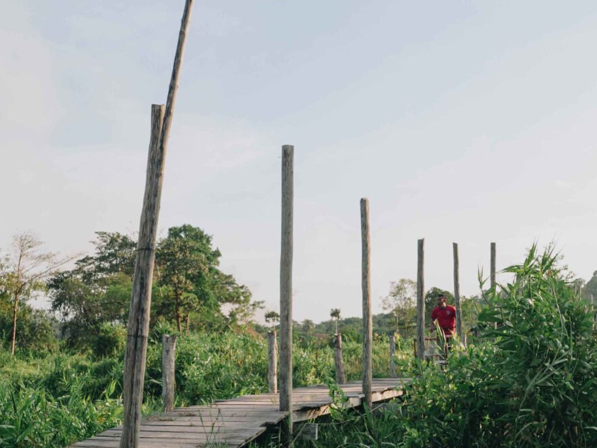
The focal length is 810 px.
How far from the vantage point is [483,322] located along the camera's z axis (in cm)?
580

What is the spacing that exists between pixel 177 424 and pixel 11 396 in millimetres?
1701

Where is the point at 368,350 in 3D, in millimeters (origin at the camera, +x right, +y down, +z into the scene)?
(824, 1532, 9765)

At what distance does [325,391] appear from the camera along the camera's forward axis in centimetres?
1067

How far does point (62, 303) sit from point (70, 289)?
60cm

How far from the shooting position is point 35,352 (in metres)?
22.8

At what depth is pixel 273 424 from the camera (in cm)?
790

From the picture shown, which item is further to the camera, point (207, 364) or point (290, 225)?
point (207, 364)

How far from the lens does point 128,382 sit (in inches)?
215

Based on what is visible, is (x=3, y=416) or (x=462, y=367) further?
(x=3, y=416)

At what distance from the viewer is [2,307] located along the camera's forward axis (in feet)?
75.9

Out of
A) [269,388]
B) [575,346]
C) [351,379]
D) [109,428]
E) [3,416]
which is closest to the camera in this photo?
[575,346]

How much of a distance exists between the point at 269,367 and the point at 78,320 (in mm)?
17573

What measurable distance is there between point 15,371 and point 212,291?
12.2m

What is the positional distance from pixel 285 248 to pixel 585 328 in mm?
3381

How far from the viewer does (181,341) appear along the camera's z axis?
14672 millimetres

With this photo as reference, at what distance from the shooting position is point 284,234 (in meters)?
8.24

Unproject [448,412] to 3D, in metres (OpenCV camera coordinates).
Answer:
(1.04, 1.34, 5.74)

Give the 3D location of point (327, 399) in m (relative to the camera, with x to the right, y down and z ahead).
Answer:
(0.32, 2.02, 9.24)

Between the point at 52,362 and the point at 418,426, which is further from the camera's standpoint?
the point at 52,362

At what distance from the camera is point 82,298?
2798cm

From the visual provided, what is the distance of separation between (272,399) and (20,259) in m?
16.2

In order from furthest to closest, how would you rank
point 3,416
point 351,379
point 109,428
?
point 351,379, point 109,428, point 3,416
